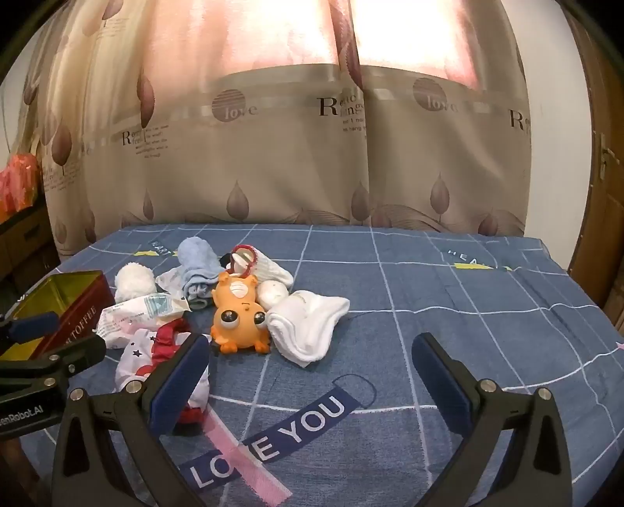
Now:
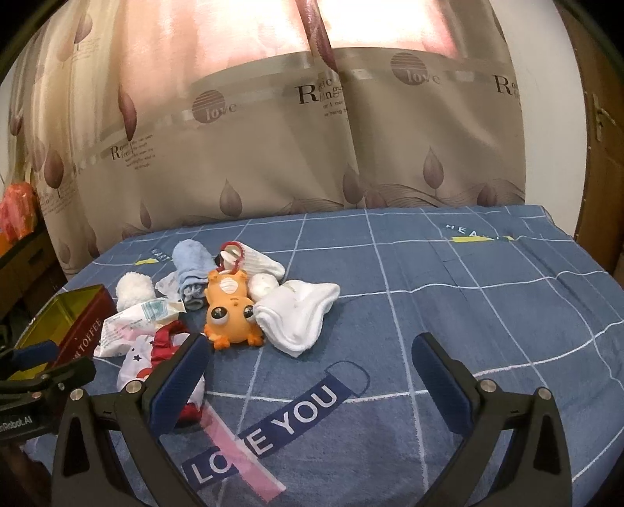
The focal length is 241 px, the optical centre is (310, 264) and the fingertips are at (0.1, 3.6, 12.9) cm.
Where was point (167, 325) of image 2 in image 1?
[171, 323]
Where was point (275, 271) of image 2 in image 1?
[284, 279]
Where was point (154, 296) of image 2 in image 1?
[155, 290]
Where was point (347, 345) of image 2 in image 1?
[354, 359]
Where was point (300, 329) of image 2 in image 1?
[312, 340]
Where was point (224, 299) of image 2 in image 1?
[234, 302]
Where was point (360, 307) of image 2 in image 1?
[366, 323]
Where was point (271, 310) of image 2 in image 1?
[285, 318]
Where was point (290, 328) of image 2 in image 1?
[301, 338]
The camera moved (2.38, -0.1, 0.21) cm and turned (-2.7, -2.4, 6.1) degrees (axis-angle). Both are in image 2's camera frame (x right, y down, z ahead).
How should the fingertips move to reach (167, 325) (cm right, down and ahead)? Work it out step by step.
Match in image 1: (171, 323)
Lens distortion: too large to triangulate
Depth by eye ≈ 20.9 cm
Right of the camera ≈ -14.6 cm
Down from the camera ≈ 6.2 cm
From the fingertips = (right, down, depth) - fingertips = (-14.6, 6.2, 20.9) - (0.1, 3.6, 12.9) = (-14.7, 2.6, 8.0) cm
Between the fingers? no
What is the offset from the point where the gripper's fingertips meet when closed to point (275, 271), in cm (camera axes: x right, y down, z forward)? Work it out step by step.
Match in image 1: (284, 279)
Lens distortion: small
Without the rotation = (284, 279) rotated by (2.7, 2.4, -6.1) degrees = (295, 270)
Shift in x = 295 - 275 = 20 px
Pixels from centre = 295 - 310 = -15 px
Depth = (focal length * move right - pixels from centre * move ahead) / shift = (241 * 2.38 - (-15) * 0.21) / 20 = (573.58 - (-3.15)) / 20 = 576.73 / 20 = 28.8 cm
Right of the camera = (x - centre x) * depth / focal length = (275 - 310) * 28.8 / 241 = -4.2 cm
Down from the camera = (y - centre y) * depth / focal length = (271 - 264) * 28.8 / 241 = 0.8 cm
From the fingertips = (right, down, depth) - fingertips = (-4.2, 0.8, 28.8) - (0.1, 3.6, 12.9) = (-4.3, -2.8, 15.9) cm
Between the fingers? no
